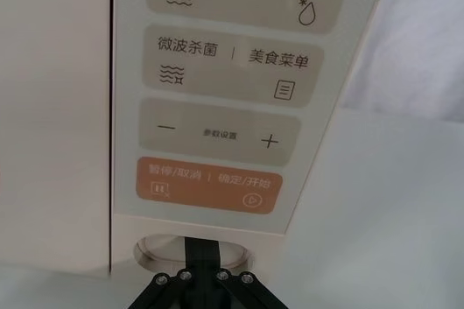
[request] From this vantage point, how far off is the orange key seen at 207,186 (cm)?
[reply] Approximately 14.1 cm.
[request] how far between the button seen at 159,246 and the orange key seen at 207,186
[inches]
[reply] Best guess: 1.8 in.
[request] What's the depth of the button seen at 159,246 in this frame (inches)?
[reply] 6.4 in.
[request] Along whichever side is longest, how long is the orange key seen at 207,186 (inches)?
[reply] 2.3 in.
